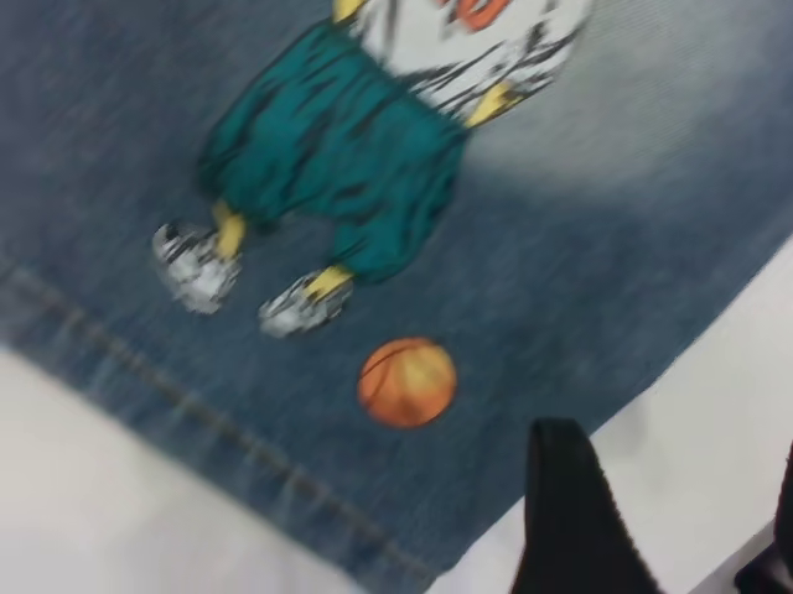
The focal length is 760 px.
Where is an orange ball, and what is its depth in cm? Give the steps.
Location: (409, 376)
Edges: (358, 383), (456, 383)
Size in the image = 456 - 358 = 98 px
Physical size ≈ 3.0 cm
Depth = focal length · physical size / size in the image = 760 · 3.0 / 98 = 23.3 cm
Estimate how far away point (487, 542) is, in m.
0.242
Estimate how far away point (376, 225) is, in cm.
21.3
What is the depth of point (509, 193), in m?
0.219
